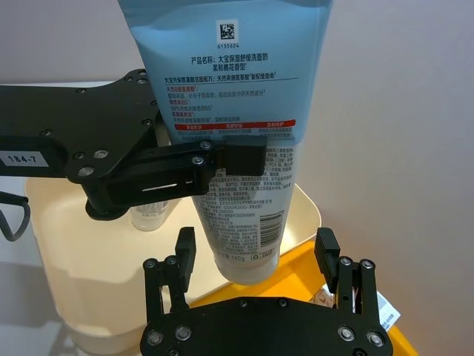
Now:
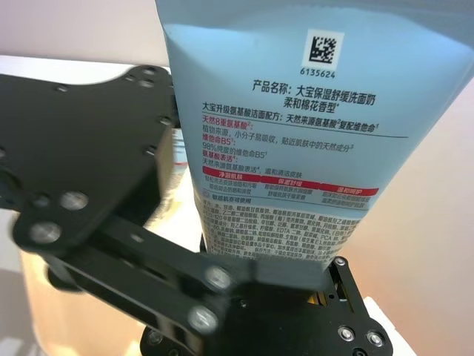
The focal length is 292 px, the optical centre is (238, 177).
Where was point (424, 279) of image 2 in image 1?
[404, 245]
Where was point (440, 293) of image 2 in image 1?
[418, 255]
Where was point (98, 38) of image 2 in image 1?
[94, 60]
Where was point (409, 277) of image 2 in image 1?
[391, 245]
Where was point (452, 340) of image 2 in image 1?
[433, 296]
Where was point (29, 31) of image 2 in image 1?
[33, 60]
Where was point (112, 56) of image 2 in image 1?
[109, 74]
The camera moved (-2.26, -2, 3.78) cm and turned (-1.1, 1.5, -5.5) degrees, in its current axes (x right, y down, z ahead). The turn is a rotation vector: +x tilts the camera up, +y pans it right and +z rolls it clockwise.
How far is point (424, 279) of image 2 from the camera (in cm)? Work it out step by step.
In image 1: (404, 245)
Lens distortion: small
Corrected for the turn = (404, 245) rotated by (1.1, -1.5, 5.5) degrees = (386, 253)
Parallax in x = 386 - 424 = -38 px
Pixels from centre = 386 - 238 = 148 px
Depth = (focal length * move right - pixels from centre * move ahead) / parallax = (292 * (-2.26) - 148 * 3.78) / (-38) = (-659.92 - 559.44) / (-38) = -1219.36 / (-38) = 32.1 cm
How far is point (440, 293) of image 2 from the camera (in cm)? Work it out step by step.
In image 1: (418, 255)
Lens distortion: small
Corrected for the turn = (418, 255) rotated by (1.1, -1.5, 5.5) degrees = (399, 264)
Parallax in x = 399 - 440 = -41 px
Pixels from centre = 399 - 238 = 161 px
Depth = (focal length * move right - pixels from centre * move ahead) / parallax = (292 * (-2.26) - 161 * 3.78) / (-41) = (-659.92 - 608.58) / (-41) = -1268.5 / (-41) = 30.9 cm
